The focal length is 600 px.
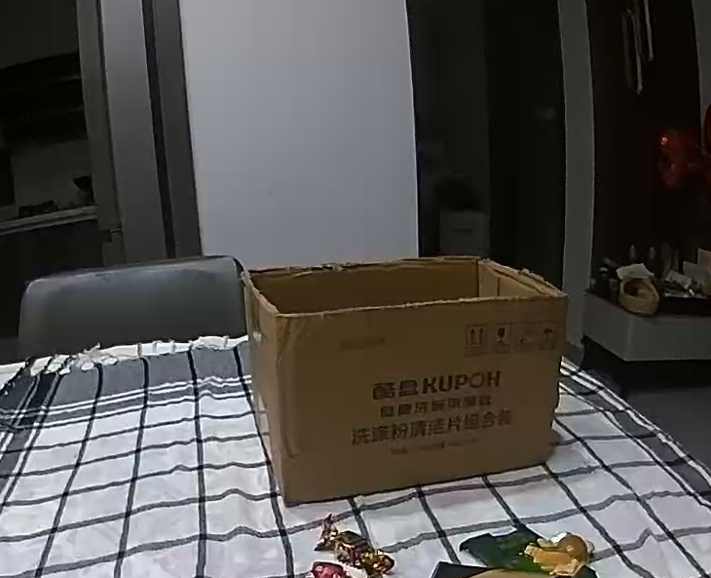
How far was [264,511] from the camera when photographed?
425 millimetres

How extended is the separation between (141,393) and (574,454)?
478 millimetres

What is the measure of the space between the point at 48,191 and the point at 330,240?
2701 millimetres

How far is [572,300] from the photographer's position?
289.4 centimetres

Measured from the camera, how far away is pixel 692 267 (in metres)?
2.605

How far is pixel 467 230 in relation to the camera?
3850 millimetres

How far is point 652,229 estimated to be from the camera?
266.1cm

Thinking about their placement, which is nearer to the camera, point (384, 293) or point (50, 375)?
point (384, 293)

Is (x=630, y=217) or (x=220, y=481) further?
(x=630, y=217)

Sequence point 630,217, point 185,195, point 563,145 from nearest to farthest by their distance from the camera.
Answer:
point 185,195 < point 630,217 < point 563,145

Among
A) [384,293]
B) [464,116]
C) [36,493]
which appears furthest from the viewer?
[464,116]

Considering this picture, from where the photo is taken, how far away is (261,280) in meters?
0.527

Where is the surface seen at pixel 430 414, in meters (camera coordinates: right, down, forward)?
(0.057, 0.092, 0.441)

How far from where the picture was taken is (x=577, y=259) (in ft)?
9.335

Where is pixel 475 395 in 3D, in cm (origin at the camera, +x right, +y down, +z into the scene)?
(9.3, 7.8, 44.8)

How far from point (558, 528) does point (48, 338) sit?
0.777m

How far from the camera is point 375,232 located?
1.678 meters

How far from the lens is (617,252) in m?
2.687

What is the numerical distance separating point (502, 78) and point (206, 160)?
2532 millimetres

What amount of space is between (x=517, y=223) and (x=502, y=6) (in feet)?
4.422

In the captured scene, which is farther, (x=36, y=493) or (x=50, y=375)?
(x=50, y=375)

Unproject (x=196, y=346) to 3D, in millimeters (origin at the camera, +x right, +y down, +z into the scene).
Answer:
(-224, 78, 824)

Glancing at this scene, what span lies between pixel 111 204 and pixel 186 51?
564mm
